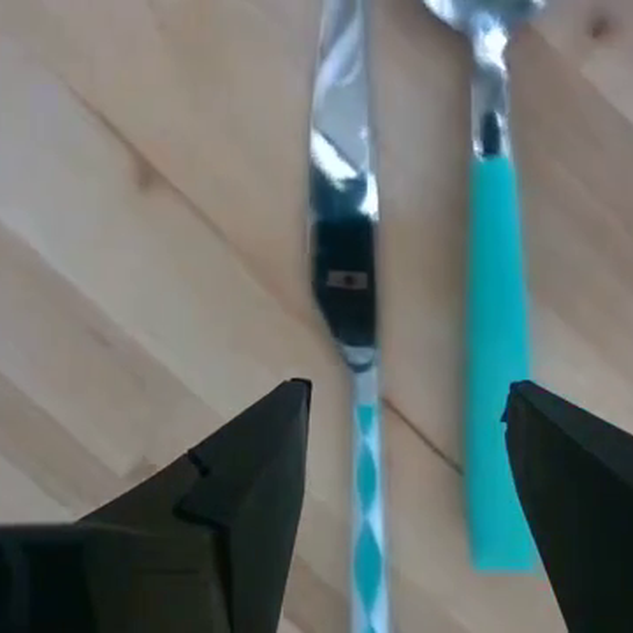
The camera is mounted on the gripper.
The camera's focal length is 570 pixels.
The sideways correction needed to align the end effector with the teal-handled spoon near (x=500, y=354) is 1.0 inches to the right.
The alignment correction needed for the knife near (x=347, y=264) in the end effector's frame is 0.6 inches to the left and 0.5 inches up.
